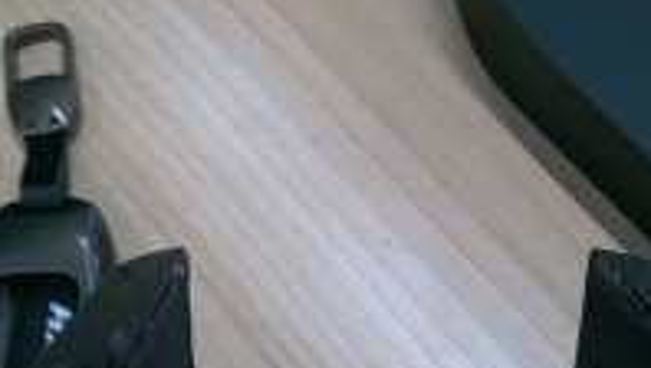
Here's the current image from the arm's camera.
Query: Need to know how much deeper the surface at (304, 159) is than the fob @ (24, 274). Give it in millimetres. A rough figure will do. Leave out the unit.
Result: 34
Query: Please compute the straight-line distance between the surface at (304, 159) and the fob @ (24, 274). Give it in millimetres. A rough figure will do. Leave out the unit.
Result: 86
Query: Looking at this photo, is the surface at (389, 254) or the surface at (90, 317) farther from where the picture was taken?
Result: surface at (389, 254)
